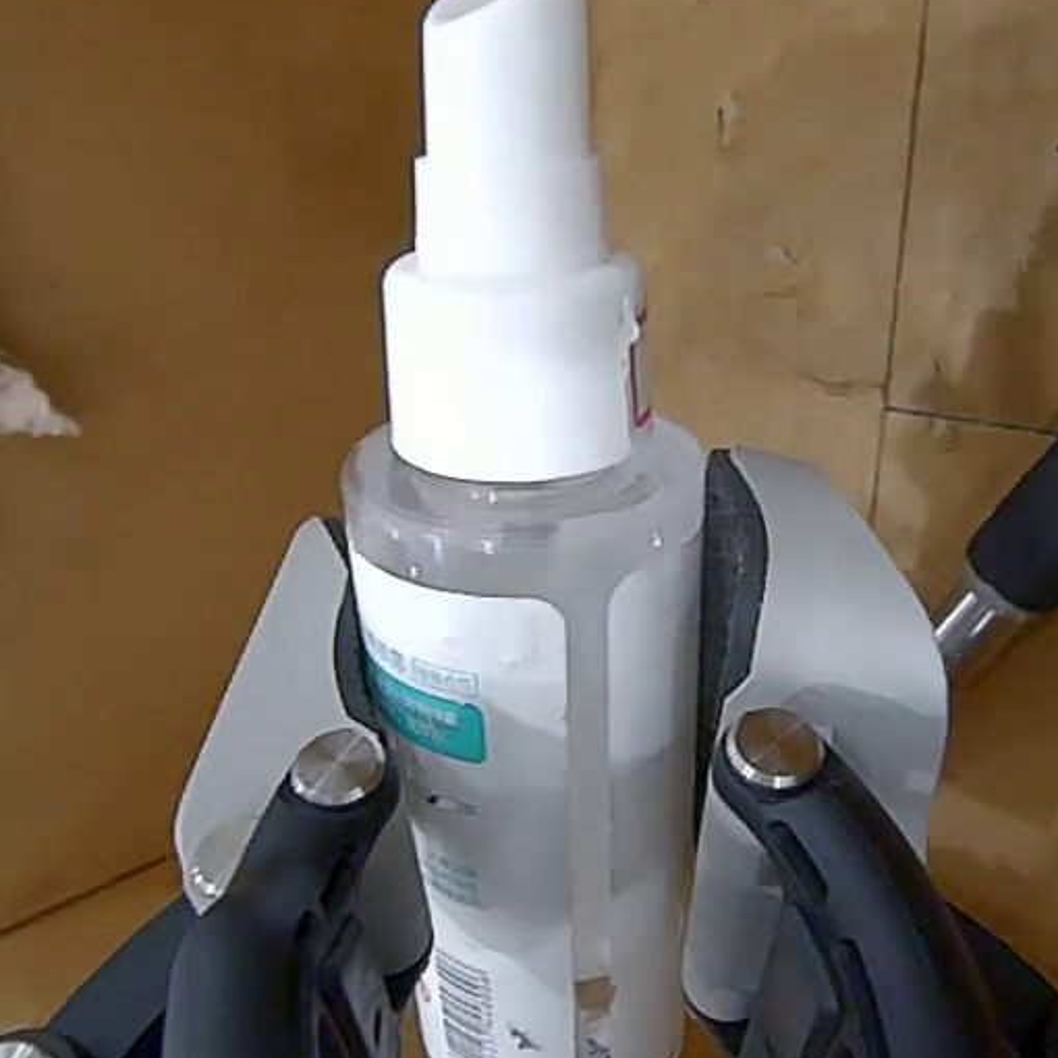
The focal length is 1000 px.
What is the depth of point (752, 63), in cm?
20.4
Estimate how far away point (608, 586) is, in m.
0.091
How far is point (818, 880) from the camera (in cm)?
7.7
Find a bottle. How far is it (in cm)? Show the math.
Position in the image: (525, 511)
Edge pixels: (351, 558), (698, 558)
Apparent span = 698 - 351 = 347 px
Real span ≈ 3.3 cm
Depth = focal length × real span / apparent span = 1000 × 3.3 / 347 = 9.5 cm
